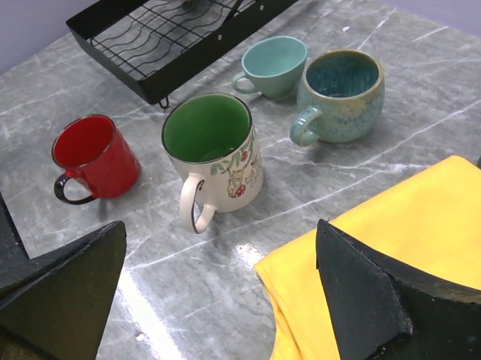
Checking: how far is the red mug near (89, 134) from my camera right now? Looks like 45.5 cm.
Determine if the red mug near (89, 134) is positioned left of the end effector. yes
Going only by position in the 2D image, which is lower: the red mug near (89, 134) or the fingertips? The fingertips are lower in the 2D image.
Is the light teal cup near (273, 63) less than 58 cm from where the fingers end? yes
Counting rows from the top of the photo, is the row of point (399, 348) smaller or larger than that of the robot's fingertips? The row number is larger for point (399, 348).
